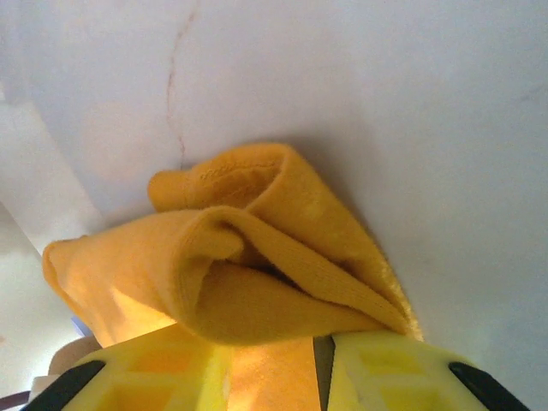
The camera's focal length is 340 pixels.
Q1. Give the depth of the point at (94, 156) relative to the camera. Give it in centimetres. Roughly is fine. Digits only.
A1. 15

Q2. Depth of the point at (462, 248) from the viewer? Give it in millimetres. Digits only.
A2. 59

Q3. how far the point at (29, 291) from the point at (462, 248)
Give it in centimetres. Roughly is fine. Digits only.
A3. 72

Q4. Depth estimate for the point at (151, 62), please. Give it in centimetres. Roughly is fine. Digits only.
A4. 9

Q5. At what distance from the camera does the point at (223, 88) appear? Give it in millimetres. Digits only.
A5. 77

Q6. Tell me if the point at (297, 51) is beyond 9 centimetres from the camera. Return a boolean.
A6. false

